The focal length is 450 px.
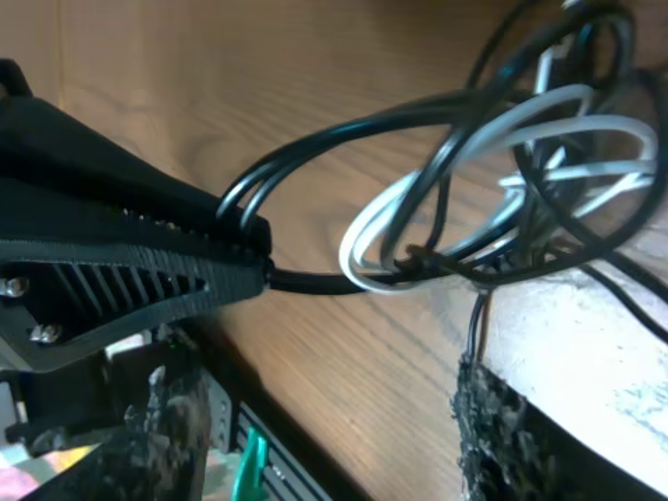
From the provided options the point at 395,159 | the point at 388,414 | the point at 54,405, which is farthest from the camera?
the point at 54,405

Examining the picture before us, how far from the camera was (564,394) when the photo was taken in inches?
7.71

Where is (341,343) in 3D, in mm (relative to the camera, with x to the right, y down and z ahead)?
(5, 62, 303)

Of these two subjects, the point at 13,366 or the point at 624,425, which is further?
the point at 624,425

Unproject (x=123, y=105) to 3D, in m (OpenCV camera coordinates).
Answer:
(-0.266, -0.183, 0.559)

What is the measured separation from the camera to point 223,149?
38.5 cm

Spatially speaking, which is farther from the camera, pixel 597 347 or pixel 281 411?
pixel 281 411

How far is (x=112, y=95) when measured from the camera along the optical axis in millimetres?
586

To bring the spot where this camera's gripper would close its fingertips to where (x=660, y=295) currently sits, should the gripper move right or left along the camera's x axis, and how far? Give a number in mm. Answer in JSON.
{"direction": "right", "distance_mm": 121}

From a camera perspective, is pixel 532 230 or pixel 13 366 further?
pixel 532 230

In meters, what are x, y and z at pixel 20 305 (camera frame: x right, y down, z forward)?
(-0.083, 0.014, 0.116)

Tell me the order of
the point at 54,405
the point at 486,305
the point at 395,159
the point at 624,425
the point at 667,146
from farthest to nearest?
the point at 54,405
the point at 395,159
the point at 486,305
the point at 624,425
the point at 667,146

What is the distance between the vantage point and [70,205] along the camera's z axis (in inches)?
4.34

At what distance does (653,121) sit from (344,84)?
0.527 feet

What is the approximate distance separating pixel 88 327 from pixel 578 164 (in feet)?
0.578

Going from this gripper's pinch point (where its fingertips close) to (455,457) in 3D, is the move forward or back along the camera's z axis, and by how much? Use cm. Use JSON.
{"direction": "back", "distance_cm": 1.7}

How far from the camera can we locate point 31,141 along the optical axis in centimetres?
11.5

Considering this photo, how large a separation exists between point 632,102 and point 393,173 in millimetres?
115

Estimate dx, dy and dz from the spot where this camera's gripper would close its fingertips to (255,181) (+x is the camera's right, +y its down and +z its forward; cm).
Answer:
(-1.7, -5.2, 1.7)

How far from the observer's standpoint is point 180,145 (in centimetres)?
44.8

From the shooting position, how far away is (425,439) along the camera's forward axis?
0.849ft

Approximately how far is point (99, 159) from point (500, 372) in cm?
19.2

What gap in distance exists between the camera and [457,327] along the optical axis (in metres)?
0.233

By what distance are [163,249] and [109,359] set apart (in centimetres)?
34.2

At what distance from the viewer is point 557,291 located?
19.3cm

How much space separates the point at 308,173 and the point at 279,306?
11.2 centimetres

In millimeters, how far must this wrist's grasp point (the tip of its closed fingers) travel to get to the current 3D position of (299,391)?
268
